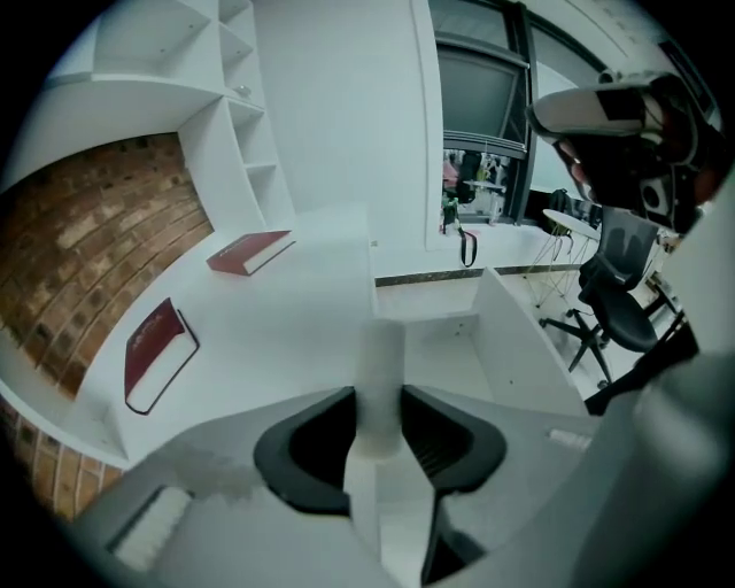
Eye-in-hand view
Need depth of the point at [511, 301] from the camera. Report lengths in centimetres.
24.4 centimetres
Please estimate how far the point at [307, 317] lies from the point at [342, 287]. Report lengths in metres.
0.073 metres
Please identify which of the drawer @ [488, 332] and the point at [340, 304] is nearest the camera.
The point at [340, 304]
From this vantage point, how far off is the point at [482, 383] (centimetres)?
31.6 centimetres
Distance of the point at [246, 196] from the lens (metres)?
0.444 metres
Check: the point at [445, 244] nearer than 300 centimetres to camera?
Yes
